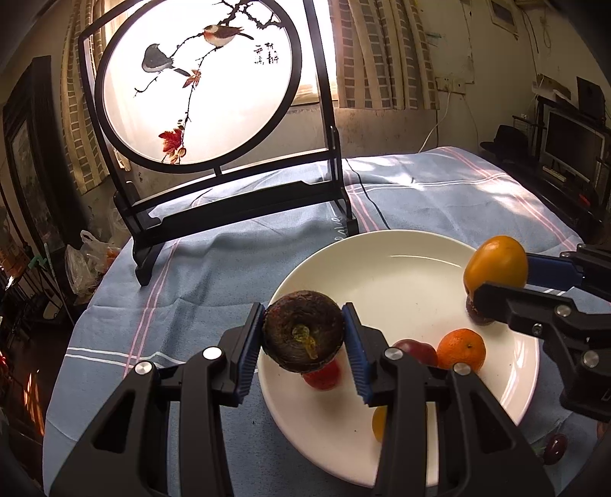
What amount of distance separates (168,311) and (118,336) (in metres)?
0.09

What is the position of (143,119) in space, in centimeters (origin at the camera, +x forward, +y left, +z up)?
(23.2, 21.9, 18.2)

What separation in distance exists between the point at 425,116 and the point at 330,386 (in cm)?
114.4

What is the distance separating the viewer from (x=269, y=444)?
0.439 ft

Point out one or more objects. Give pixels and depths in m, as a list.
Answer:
- white plate (382,275): 0.246 m
- dark brown round fruit (304,331): 0.102 m
- black-framed round bird screen (199,84): 0.231 m
- blue cloth (191,275): 0.298 m

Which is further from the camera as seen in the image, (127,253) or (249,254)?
(127,253)

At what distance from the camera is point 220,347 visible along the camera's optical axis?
86 mm

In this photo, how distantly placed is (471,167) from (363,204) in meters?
0.34

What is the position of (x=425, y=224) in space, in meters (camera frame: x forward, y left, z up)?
(0.317, -0.185, 0.040)

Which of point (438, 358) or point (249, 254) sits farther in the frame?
point (249, 254)

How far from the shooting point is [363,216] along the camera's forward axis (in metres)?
0.36

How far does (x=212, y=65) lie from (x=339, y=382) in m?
0.38

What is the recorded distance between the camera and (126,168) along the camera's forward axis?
0.83 m

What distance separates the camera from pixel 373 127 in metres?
0.91

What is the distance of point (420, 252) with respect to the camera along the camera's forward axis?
0.25 m

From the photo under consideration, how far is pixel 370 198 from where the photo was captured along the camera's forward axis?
39.6cm

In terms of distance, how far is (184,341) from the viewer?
0.22 metres

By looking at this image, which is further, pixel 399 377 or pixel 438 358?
pixel 438 358
